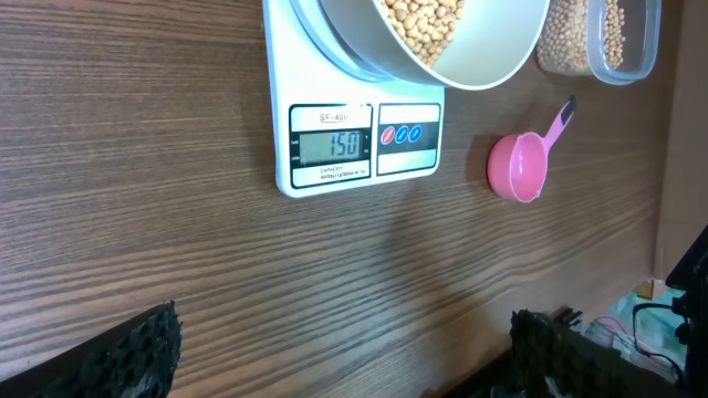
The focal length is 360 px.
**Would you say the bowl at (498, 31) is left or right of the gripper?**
It's right for the bowl at (498, 31).

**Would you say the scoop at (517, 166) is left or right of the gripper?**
It's right for the scoop at (517, 166).

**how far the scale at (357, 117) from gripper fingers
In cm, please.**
Estimated at 18.4 centimetres.

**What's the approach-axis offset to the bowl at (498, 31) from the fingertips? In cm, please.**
That'd be 19.9 centimetres.

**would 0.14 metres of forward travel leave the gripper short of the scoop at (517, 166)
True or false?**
true

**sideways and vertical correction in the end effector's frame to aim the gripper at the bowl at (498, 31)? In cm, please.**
To line the gripper up with the bowl at (498, 31) in its own frame, it should move 9.8 centimetres right and 6.9 centimetres up.

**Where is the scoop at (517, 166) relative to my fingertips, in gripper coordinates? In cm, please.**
The gripper should go 17.7 centimetres right, 6.7 centimetres down and 29.7 centimetres forward.

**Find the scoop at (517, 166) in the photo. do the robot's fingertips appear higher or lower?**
In the photo, the robot's fingertips appear lower than the scoop at (517, 166).

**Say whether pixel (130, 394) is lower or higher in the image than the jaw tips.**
Pixel (130, 394) is lower in the image.

